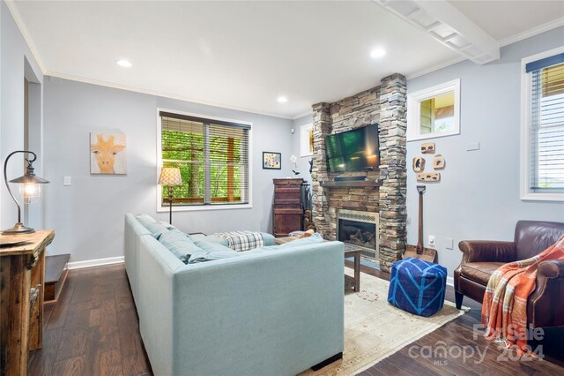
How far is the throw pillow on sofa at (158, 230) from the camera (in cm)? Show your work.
Edges: (146, 225), (158, 239)
Real size ≈ 16.3 cm
Size in pixels = sqrt((158 - 146)^2 + (239 - 225)^2) = 18 px
Focal length ≈ 270 px
Depth = focal length * real size / size in pixels = 270 * 16.3 / 18 = 244.5 cm
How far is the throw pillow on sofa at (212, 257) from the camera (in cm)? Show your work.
Edges: (187, 259), (237, 252)
Real size ≈ 25.9 cm
Size in pixels = sqrt((237 - 187)^2 + (259 - 252)^2) = 50 px
Depth = focal length * real size / size in pixels = 270 * 25.9 / 50 = 139.9 cm
